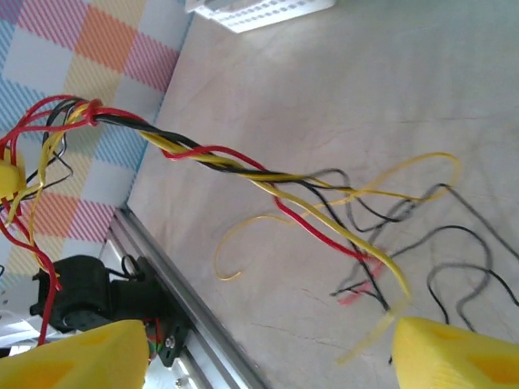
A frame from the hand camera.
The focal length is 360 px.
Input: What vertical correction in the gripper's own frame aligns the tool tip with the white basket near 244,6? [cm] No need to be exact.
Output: up 9
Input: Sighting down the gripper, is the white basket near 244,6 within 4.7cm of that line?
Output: nope
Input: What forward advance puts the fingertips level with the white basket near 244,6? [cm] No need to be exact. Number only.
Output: 40
